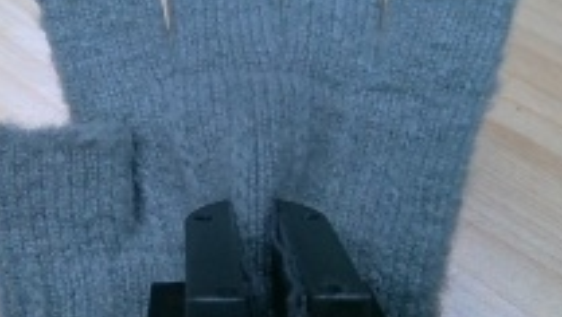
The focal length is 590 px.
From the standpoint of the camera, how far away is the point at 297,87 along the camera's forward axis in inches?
5.49

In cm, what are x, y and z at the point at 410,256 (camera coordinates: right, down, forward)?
(2.7, 2.1, 12.6)

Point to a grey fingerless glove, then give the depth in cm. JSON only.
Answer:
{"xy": [227, 60], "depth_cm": 14.0}

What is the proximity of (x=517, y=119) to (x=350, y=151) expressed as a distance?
93 millimetres

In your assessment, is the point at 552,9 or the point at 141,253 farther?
the point at 552,9

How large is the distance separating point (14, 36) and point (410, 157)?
0.446 feet

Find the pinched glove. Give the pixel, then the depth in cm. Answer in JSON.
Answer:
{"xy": [369, 119], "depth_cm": 13.8}

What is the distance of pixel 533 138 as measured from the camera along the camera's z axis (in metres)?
0.200

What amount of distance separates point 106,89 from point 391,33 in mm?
70

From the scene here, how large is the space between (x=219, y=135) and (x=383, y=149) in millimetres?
37

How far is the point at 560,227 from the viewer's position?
0.185 m

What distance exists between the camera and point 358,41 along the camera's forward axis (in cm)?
14.8

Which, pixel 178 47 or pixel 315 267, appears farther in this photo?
pixel 178 47

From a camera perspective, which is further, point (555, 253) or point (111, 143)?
point (555, 253)

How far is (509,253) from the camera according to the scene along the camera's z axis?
0.581ft

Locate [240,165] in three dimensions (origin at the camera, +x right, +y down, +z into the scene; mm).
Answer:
(-9, 2, 123)

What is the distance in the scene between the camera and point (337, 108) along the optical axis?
14.0 cm

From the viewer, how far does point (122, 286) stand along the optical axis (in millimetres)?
112

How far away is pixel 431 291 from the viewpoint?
0.124 meters
